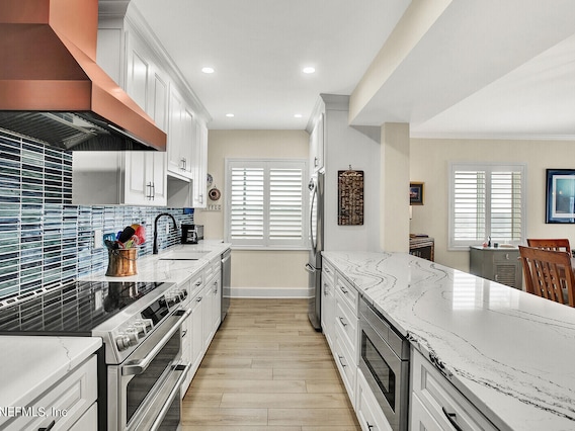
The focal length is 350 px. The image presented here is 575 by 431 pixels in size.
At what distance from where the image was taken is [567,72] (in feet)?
10.4

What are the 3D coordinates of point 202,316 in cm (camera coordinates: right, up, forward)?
(-69, -82, 287)

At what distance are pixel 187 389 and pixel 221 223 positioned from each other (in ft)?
9.80

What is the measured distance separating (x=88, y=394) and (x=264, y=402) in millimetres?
1557

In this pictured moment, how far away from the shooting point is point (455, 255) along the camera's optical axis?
18.1 ft

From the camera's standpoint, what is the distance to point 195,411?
2.29 metres

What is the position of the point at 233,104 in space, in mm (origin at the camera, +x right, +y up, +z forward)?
(-635, 1298, 4108)

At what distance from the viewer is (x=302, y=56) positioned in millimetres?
2811

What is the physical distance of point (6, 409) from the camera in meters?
0.76

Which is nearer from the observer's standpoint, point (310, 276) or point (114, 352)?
point (114, 352)

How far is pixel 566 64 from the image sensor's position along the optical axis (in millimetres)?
3025

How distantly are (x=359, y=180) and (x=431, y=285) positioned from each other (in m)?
1.93

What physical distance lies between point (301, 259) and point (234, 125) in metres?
2.21

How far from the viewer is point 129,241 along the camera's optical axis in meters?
2.09

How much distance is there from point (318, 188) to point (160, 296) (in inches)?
94.4

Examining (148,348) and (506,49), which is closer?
(148,348)

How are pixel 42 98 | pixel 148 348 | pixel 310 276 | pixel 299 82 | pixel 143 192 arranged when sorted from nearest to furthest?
pixel 42 98, pixel 148 348, pixel 143 192, pixel 299 82, pixel 310 276

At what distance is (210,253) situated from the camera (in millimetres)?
3419

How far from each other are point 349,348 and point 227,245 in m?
2.29

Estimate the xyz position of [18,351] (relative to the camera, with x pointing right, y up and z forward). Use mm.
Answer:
(-815, -413, 1055)

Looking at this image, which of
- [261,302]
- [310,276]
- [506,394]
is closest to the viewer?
[506,394]

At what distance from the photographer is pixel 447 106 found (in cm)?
313

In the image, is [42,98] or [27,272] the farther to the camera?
[27,272]
